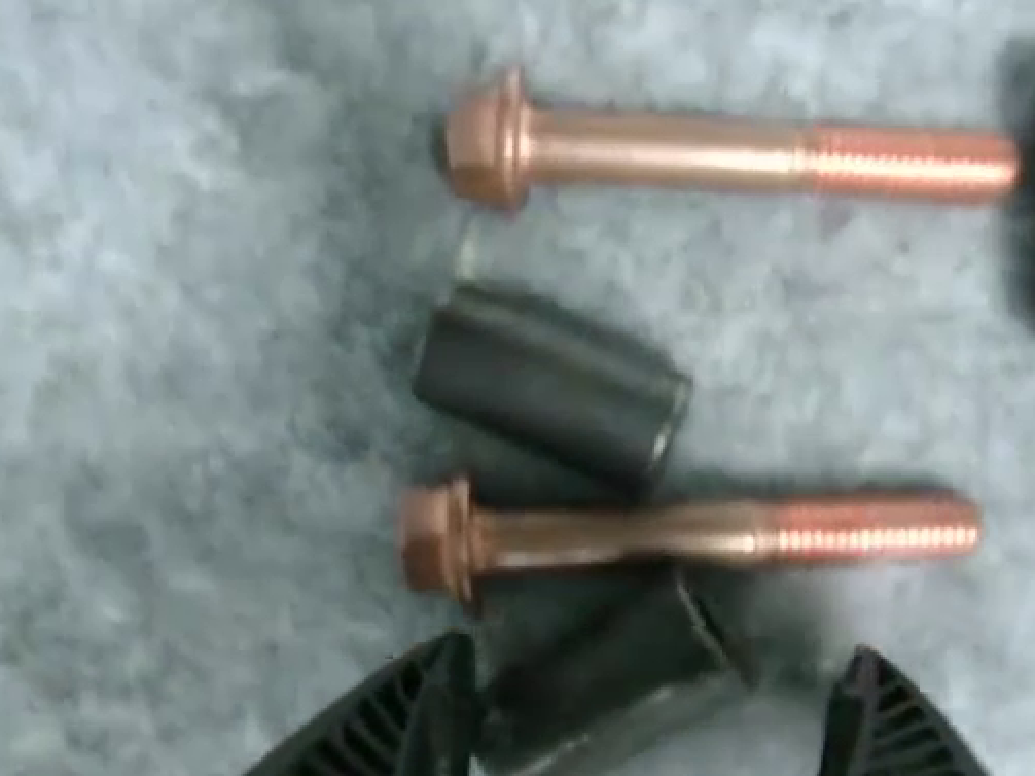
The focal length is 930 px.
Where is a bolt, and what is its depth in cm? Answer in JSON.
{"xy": [457, 544], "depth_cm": 11.8}
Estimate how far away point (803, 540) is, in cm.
11.8
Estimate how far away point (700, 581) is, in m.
0.126
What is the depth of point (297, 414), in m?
0.133
